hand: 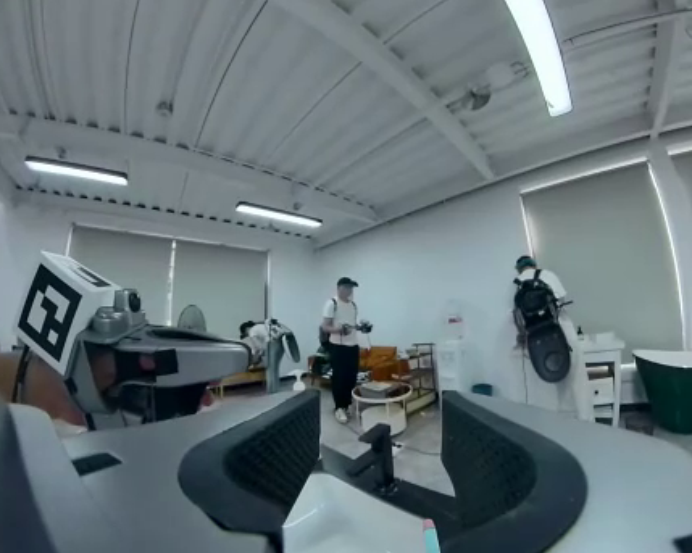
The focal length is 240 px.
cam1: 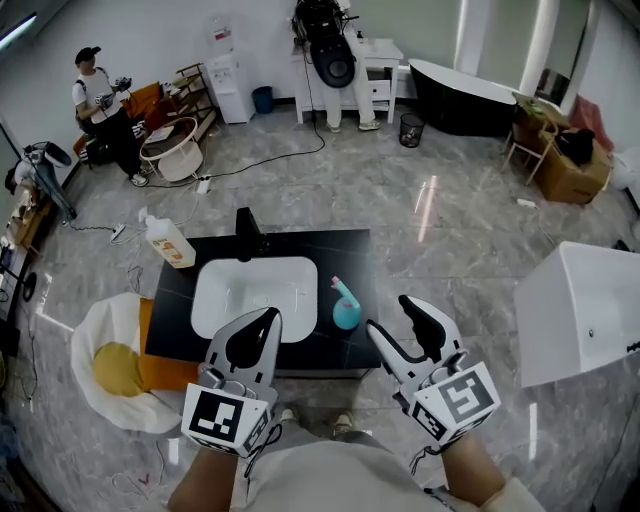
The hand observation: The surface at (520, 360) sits 179 centimetres from the camera.
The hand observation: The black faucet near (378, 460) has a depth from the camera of 54 centimetres.
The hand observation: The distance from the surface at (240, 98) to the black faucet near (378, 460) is 230 centimetres.
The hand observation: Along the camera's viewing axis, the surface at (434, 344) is 297 centimetres out.
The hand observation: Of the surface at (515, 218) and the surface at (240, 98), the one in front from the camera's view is the surface at (240, 98).
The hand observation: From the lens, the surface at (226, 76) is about 138 centimetres away.
